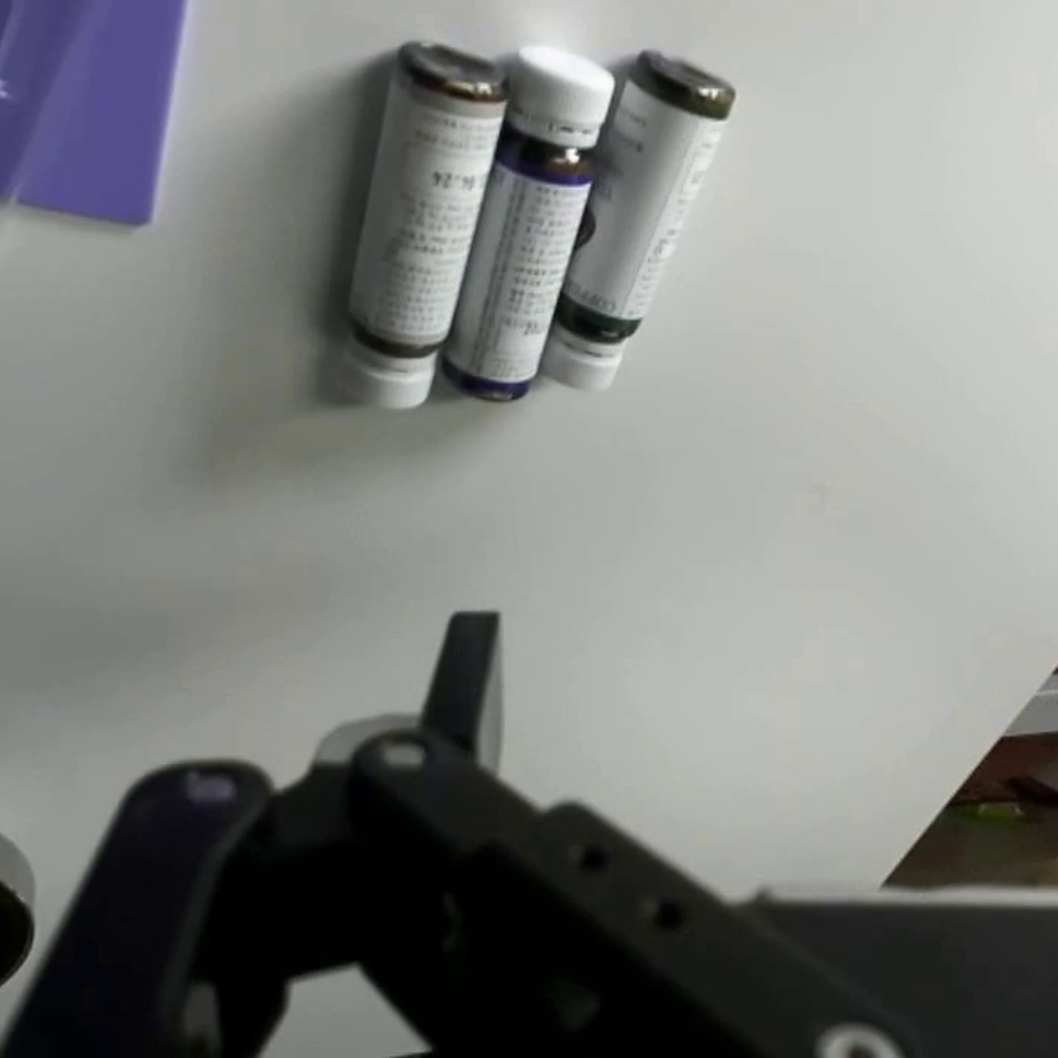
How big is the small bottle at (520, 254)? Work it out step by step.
Real span ≈ 8.1 cm
Edge pixels: (486, 398), (568, 54)
Span in pixels = √((568 − 486)² + (398 − 54)²) = 354 px
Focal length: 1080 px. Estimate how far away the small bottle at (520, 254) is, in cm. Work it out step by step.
Depth = focal length × real span / span in pixels = 1080 × 8.1 / 354 = 24.7 cm
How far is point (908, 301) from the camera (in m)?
0.323
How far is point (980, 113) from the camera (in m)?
0.290
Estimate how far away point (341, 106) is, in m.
0.231
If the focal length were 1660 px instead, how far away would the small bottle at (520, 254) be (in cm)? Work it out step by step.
Depth = focal length × real span / span in pixels = 1660 × 8.1 / 354 = 38.0 cm
